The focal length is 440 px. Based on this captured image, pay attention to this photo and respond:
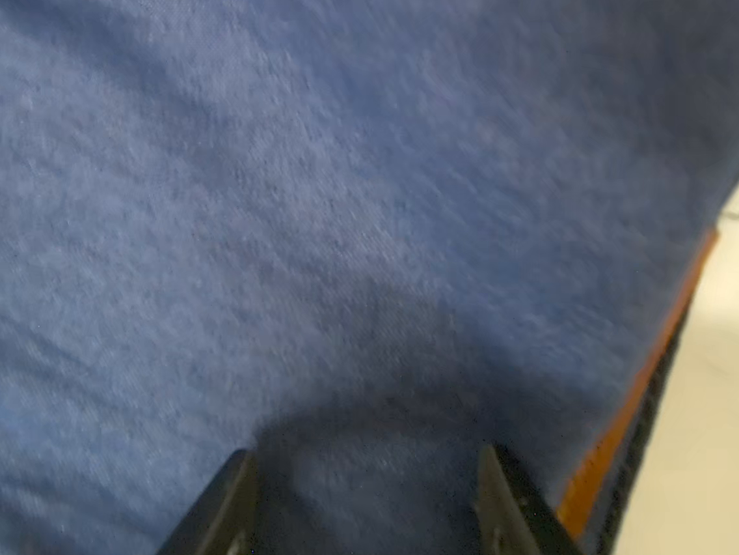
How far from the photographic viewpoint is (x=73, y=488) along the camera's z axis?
103mm

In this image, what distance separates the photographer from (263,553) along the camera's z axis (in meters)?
0.102

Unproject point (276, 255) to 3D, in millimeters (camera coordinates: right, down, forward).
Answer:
(-21, -5, 98)

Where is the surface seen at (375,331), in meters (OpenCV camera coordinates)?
(0.001, 0.010, 0.098)

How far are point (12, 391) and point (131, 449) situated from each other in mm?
29

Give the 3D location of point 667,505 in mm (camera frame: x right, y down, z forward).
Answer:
(67, 47, 105)

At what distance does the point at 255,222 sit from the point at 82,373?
50 mm

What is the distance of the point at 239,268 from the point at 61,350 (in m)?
0.044

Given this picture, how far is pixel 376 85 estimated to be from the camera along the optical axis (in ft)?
0.298

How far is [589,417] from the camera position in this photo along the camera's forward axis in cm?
9.5

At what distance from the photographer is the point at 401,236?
96mm

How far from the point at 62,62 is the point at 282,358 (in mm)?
82

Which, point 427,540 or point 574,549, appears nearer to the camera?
point 574,549

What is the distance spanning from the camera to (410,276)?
0.318 ft

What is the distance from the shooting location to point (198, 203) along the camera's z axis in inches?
3.80

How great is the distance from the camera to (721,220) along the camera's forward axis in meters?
0.101

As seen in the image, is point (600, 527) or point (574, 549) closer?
point (574, 549)

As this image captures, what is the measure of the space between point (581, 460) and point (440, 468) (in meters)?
0.029

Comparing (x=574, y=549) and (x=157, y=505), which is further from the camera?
(x=157, y=505)

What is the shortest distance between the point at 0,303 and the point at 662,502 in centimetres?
15.5

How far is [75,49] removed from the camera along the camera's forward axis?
0.096 m
